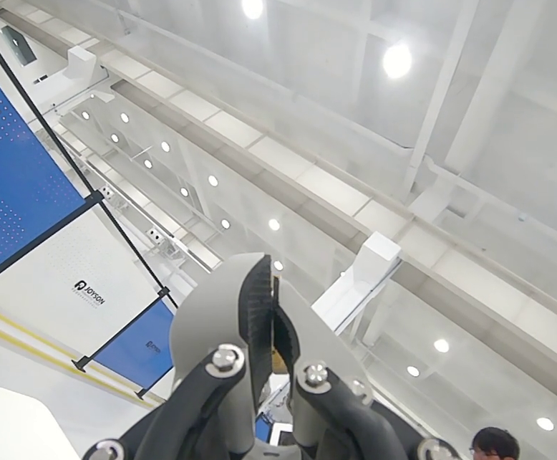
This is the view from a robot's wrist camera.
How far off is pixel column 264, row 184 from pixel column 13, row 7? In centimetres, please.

Somewhere around 763.6 cm.

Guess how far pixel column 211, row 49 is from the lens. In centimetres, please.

The camera is 668.6 cm from pixel column 211, row 49.

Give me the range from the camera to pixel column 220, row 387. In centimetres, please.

The depth is 9.2 cm.

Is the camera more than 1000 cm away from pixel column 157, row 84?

no

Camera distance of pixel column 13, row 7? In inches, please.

327.8 in from the camera.

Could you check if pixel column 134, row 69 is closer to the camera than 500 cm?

no

